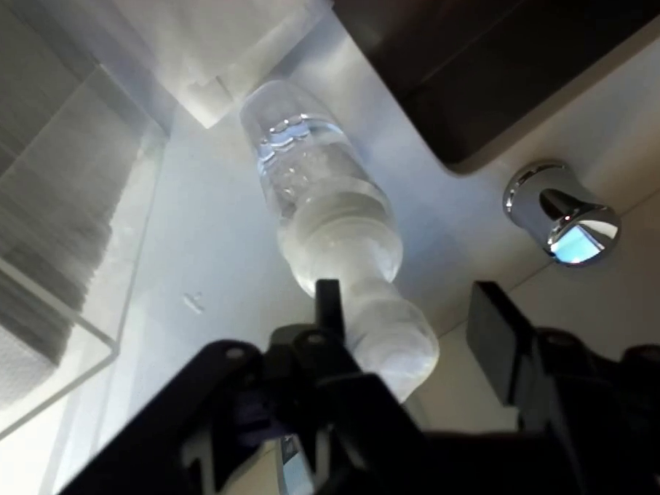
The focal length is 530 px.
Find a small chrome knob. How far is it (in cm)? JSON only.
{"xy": [559, 213], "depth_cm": 29.2}
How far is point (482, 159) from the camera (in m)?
0.330
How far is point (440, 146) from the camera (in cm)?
37.2
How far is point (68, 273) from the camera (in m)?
0.150
